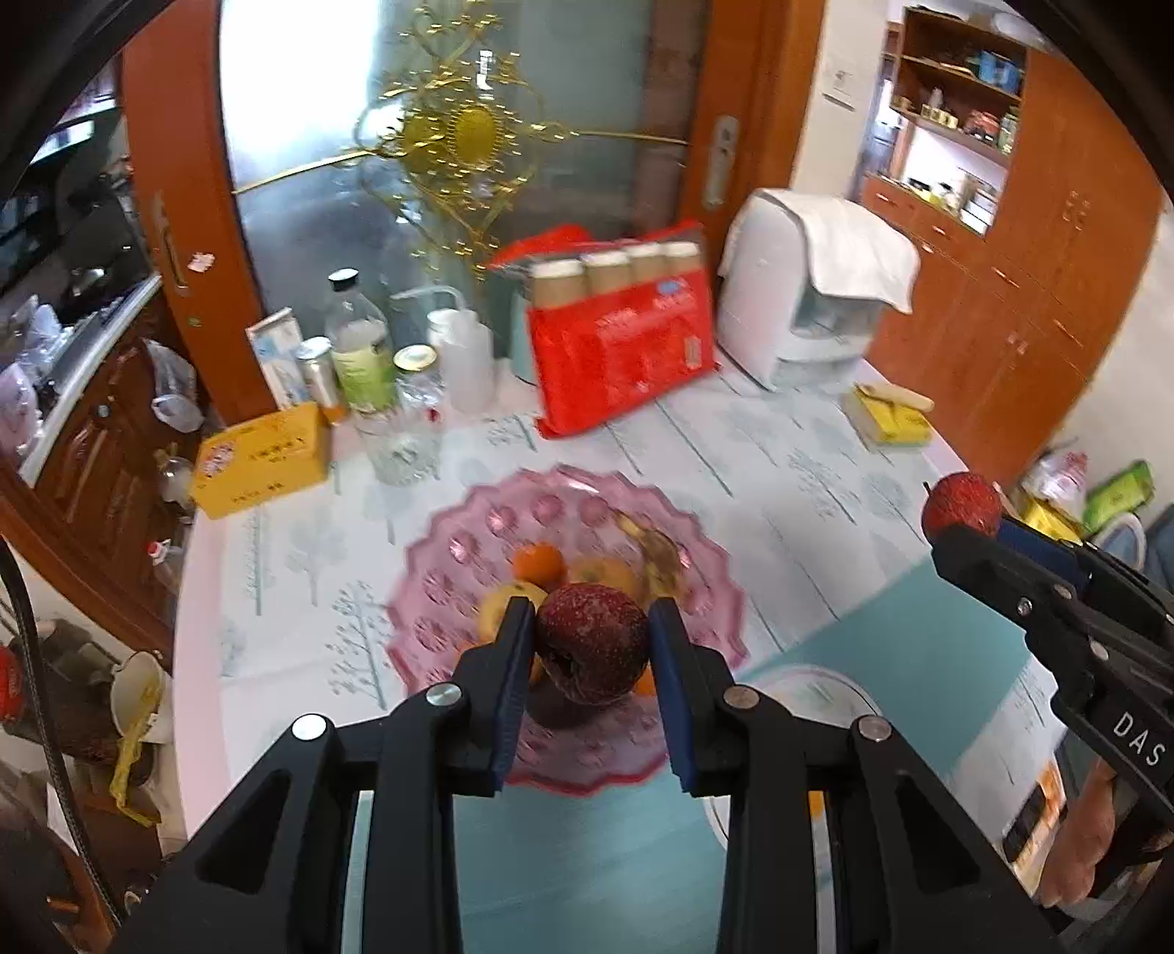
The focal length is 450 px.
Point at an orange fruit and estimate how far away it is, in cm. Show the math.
Position in the image: (540, 564)
Endpoints: (514, 554), (564, 573)
Apparent size = sqrt((564 - 514)**2 + (573 - 554)**2) = 53 px
Actual size ~ 4.5 cm
Distance = focal length * actual size / apparent size = 450 * 4.5 / 53 = 38.2 cm
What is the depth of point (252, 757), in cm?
27.0
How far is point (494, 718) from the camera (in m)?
0.07
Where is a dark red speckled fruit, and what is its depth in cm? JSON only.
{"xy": [593, 634], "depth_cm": 10.8}
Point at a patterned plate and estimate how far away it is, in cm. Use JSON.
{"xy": [564, 508], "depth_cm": 41.9}
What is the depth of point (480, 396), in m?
0.55
